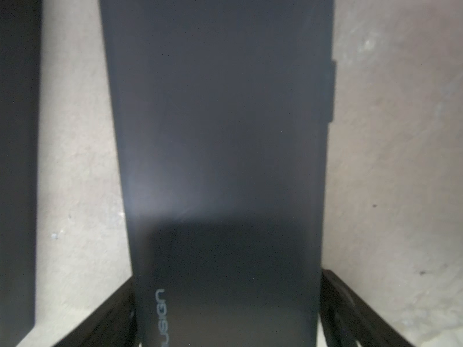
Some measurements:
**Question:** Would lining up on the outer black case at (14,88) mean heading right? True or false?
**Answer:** false

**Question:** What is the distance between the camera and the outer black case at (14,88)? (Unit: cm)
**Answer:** The estimated depth of the outer black case at (14,88) from the camera is 7.5 cm.

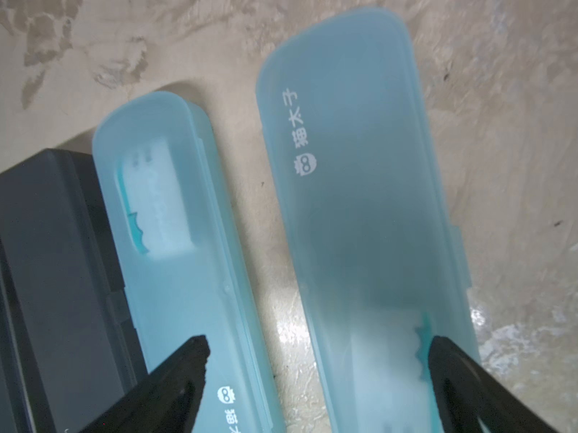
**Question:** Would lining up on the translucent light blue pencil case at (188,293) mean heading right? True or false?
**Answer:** false

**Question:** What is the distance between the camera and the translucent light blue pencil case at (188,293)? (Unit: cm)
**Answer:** The estimated depth of the translucent light blue pencil case at (188,293) from the camera is 14.2 cm.

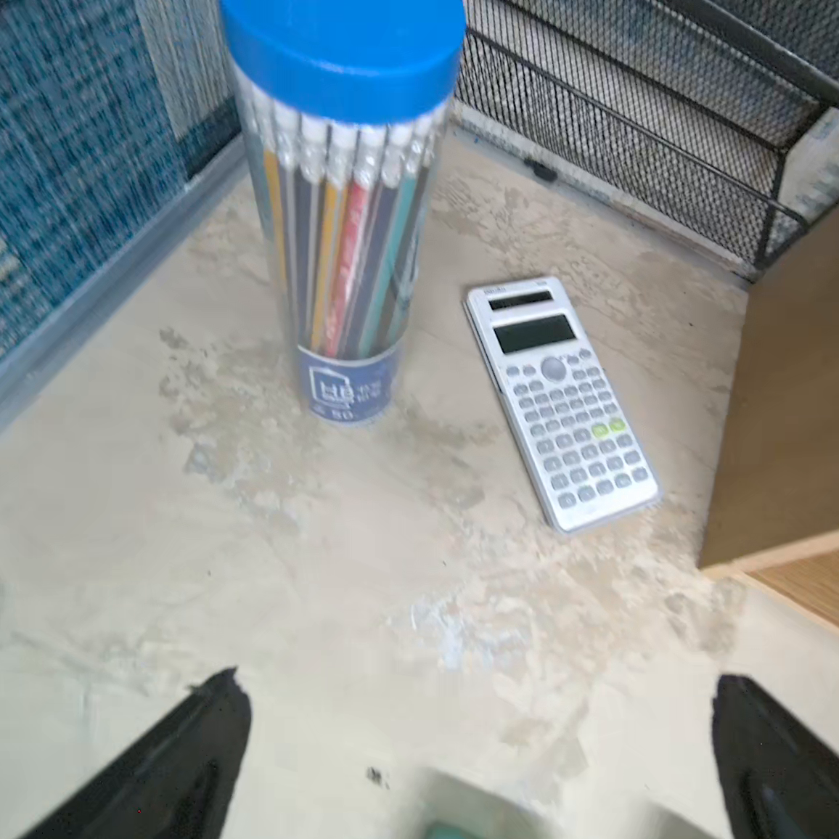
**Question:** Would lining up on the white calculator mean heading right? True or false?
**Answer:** true

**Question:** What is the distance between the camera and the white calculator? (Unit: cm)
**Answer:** The estimated depth of the white calculator from the camera is 31.2 cm.

